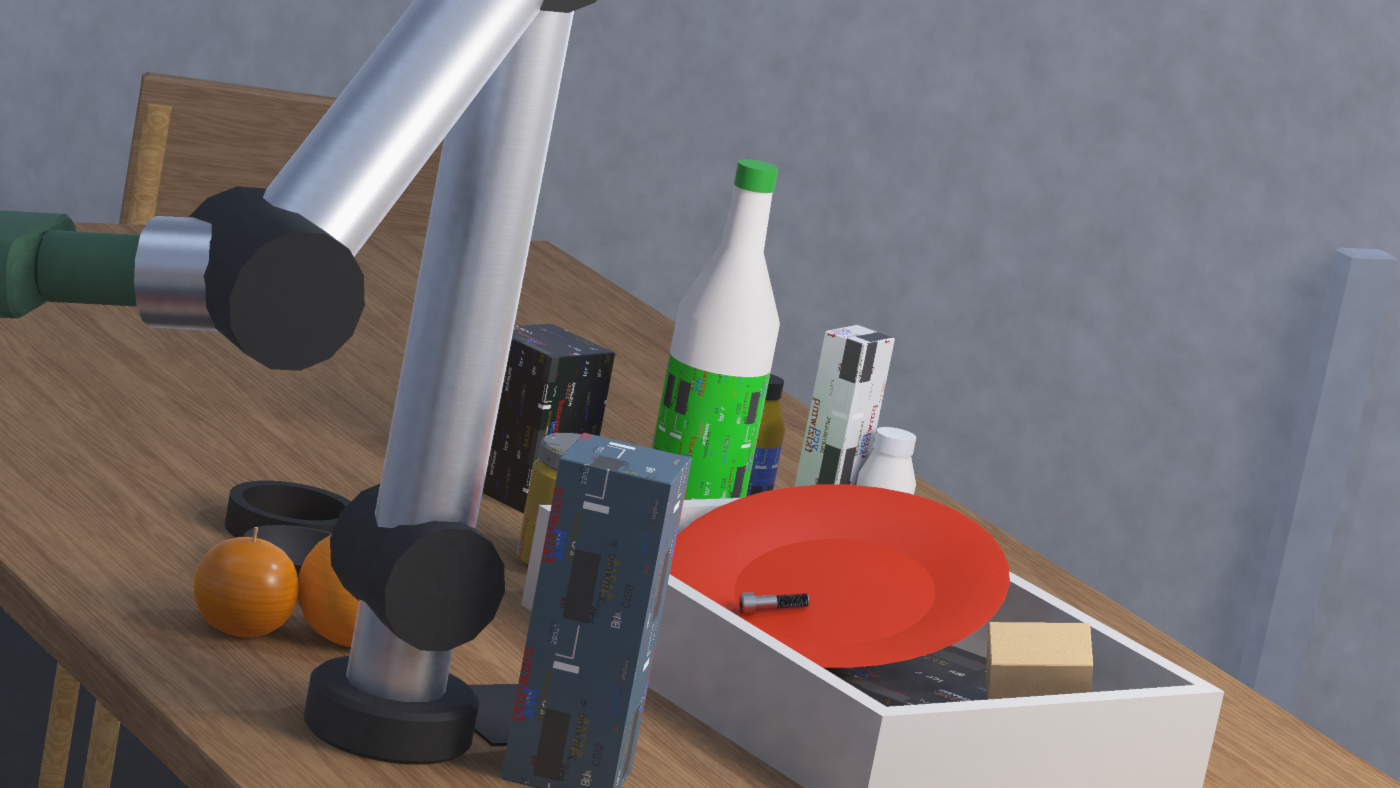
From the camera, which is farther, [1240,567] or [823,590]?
[1240,567]

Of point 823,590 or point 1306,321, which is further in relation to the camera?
point 1306,321

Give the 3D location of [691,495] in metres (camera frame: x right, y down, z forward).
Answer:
(-0.006, 0.075, 3.526)

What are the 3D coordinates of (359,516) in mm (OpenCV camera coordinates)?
(-217, 78, 3047)

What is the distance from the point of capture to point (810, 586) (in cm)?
334.5

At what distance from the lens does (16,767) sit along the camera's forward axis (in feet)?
17.839

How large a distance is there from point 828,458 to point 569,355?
20.9 centimetres

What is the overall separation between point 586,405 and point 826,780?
0.573 meters

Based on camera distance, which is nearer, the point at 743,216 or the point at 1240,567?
the point at 743,216

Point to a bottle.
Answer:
(724,350)

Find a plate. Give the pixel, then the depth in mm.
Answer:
[850, 570], 3363 mm

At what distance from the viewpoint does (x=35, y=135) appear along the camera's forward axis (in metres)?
7.260

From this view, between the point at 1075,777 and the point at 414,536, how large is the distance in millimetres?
499

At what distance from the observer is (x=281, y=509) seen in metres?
3.474

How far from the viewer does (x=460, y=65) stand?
2.837 meters

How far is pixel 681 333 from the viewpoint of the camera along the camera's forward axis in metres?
3.512

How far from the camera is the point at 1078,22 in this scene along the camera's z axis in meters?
6.250

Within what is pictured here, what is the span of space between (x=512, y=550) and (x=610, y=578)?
512 millimetres

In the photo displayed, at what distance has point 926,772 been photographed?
310.2 cm
